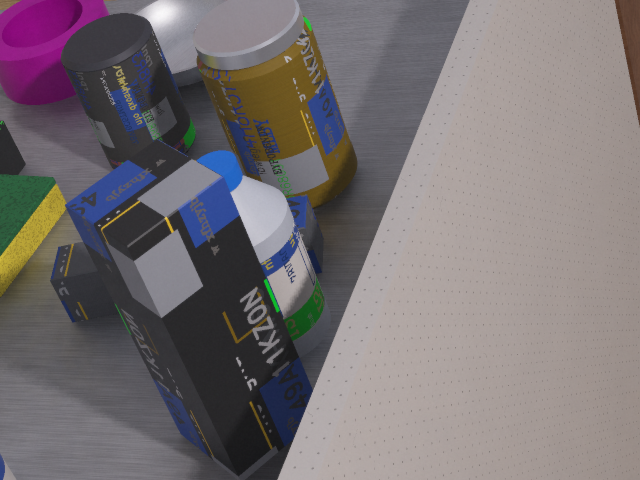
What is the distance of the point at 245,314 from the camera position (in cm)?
90.1

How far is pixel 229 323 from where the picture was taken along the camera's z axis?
0.90m

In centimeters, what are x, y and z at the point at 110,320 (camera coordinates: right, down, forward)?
(-14.9, 5.7, 110.6)

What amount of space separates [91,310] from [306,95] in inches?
8.52

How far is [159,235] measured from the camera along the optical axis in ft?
2.76

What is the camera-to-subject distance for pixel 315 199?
3.685 ft

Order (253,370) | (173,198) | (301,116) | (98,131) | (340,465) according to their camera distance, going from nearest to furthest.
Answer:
(340,465)
(173,198)
(253,370)
(301,116)
(98,131)

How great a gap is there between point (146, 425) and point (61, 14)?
526mm

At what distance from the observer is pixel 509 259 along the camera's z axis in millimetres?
1033

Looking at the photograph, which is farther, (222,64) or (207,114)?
(207,114)

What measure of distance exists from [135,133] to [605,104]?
1.270 ft

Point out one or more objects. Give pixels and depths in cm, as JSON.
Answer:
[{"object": "box", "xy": [196, 304], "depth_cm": 87.4}]

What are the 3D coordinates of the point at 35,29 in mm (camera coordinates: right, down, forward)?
(-258, -191, 1412)

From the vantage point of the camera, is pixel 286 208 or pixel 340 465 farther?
pixel 286 208

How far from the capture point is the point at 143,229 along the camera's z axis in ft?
2.74

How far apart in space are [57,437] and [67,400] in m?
0.03

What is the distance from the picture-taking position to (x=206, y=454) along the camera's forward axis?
975mm

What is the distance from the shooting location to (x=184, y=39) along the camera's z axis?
4.480ft
